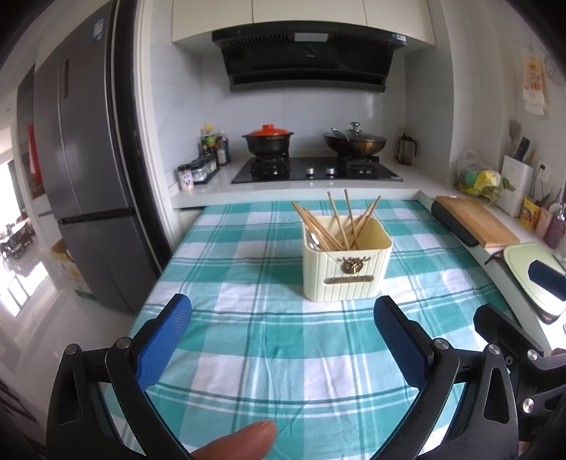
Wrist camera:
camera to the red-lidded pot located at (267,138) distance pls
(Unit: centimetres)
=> ~91.1 centimetres
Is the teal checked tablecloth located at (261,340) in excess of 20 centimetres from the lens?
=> Yes
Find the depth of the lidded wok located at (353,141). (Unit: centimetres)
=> ~84.5 centimetres
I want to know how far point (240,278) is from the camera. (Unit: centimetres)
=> ~48.5 centimetres
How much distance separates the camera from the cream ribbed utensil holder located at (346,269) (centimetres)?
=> ~36.6 centimetres
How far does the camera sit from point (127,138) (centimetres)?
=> ~61.1 centimetres
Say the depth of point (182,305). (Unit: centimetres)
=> ~10.0 centimetres
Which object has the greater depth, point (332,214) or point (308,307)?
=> Point (332,214)
